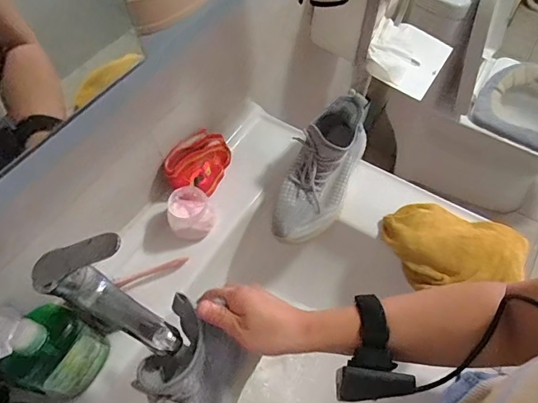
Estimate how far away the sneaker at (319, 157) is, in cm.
62.4
